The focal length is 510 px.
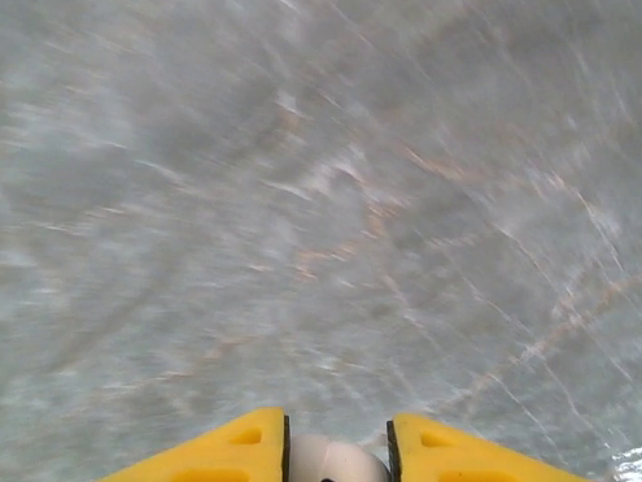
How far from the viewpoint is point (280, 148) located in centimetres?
18.5

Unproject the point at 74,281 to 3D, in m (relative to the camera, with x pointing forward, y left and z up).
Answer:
(0.211, 0.101, -0.016)

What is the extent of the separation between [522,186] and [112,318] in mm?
164

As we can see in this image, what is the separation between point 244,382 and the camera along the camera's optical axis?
0.194m

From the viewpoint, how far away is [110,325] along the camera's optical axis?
208mm

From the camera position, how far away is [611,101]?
0.156 metres

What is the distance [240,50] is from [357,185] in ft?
0.217

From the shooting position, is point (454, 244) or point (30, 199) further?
point (30, 199)

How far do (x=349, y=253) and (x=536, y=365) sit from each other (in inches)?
2.91

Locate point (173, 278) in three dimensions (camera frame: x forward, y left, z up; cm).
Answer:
(19.9, 5.7, -1.5)

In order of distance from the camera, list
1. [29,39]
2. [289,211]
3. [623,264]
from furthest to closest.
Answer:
1. [29,39]
2. [289,211]
3. [623,264]

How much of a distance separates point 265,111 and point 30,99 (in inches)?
4.04

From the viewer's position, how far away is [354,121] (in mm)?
178

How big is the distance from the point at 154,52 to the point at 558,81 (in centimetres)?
14.6

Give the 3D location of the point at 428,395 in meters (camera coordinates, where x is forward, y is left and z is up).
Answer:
(0.176, -0.038, -0.054)

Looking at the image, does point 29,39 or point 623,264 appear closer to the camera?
point 623,264

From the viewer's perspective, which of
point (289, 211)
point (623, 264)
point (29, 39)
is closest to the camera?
point (623, 264)

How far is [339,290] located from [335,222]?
2.4 centimetres

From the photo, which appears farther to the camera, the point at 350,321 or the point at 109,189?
the point at 109,189

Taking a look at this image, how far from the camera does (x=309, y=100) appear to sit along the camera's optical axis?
18.2 centimetres

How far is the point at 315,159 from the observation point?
0.182m

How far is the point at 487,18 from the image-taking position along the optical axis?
0.540 feet

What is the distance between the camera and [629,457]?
160mm
